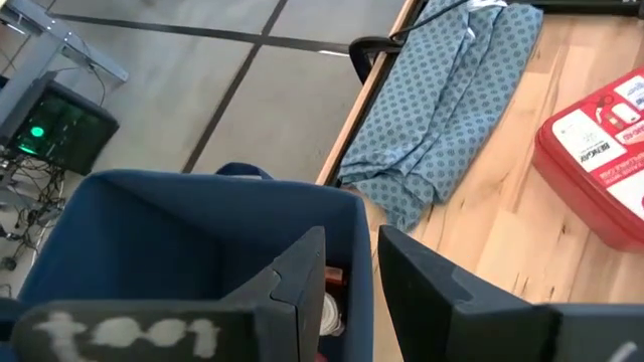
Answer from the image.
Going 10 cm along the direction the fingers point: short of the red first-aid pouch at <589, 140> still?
Yes

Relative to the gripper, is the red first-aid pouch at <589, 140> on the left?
No

